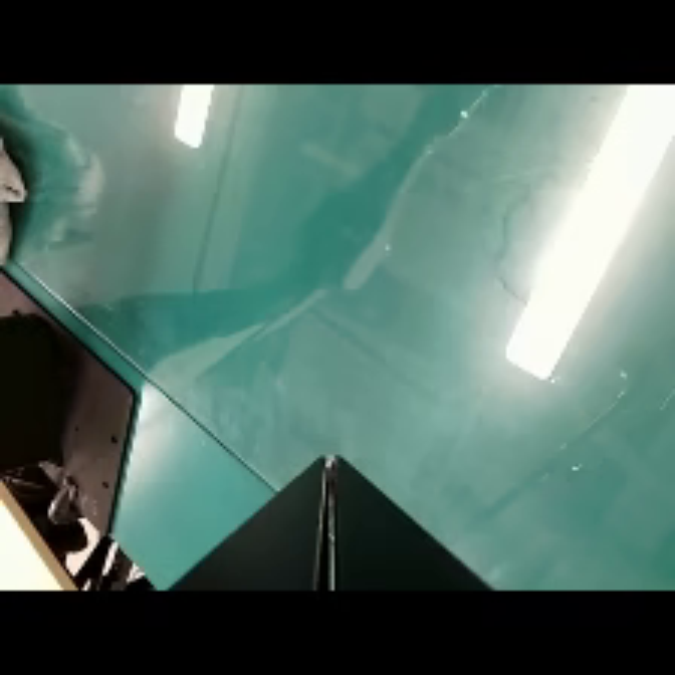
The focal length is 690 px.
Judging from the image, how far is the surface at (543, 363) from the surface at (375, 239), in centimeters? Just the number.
11.6
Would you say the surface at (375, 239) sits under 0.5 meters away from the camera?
Yes
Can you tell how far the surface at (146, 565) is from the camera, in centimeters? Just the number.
62.5
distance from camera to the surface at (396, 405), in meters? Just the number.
0.403
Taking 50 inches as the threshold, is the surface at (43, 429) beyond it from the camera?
No
